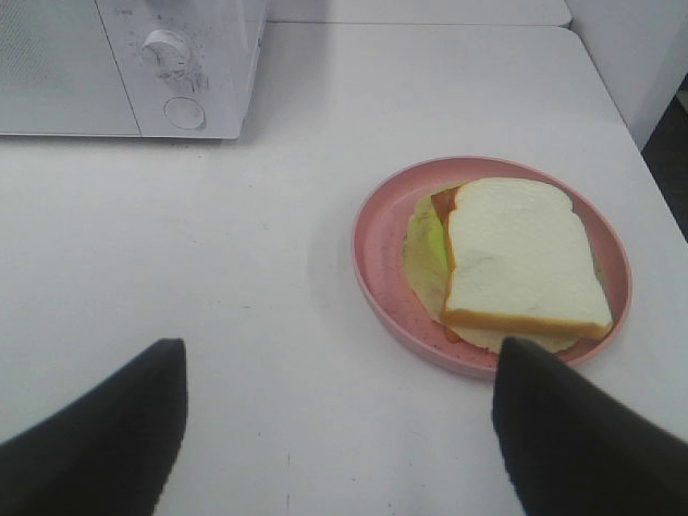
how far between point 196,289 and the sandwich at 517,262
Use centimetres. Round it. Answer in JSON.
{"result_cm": 24}
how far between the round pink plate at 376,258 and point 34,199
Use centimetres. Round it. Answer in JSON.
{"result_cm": 31}
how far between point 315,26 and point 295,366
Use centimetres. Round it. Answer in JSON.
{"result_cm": 47}
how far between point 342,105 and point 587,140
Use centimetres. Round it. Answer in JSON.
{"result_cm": 25}
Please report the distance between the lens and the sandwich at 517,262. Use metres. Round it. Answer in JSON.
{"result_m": 0.39}
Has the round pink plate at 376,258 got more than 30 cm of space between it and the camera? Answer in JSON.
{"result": true}
